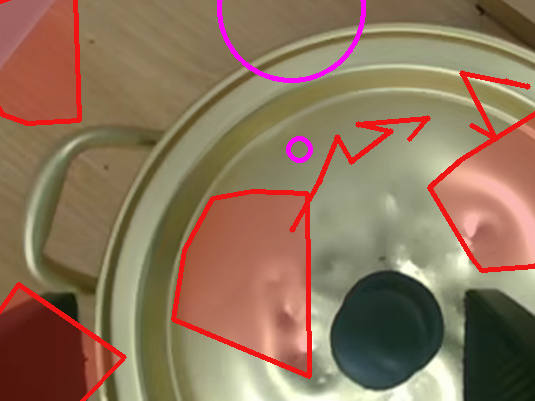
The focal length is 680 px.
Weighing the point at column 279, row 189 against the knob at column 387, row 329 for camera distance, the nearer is the knob at column 387, row 329.
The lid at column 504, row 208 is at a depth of 0.179 metres.
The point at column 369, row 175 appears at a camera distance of 0.191 metres.
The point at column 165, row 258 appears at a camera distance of 0.207 metres.
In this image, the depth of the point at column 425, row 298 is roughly 0.166 metres.
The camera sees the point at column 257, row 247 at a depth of 0.200 metres.
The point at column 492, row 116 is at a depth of 0.184 metres.
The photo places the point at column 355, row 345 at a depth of 0.161 metres.
